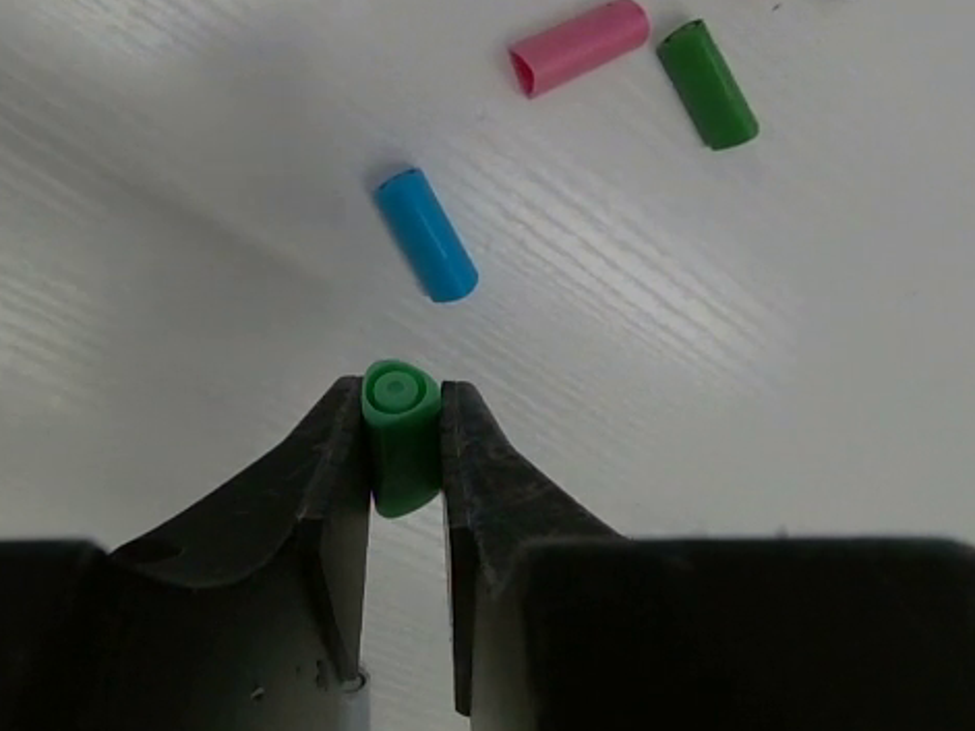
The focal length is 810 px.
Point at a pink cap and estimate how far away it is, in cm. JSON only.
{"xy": [601, 36], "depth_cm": 17.9}
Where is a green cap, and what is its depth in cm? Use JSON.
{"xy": [402, 398], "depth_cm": 12.5}
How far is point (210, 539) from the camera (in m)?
0.08
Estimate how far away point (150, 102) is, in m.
0.17
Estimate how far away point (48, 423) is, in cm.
17.9
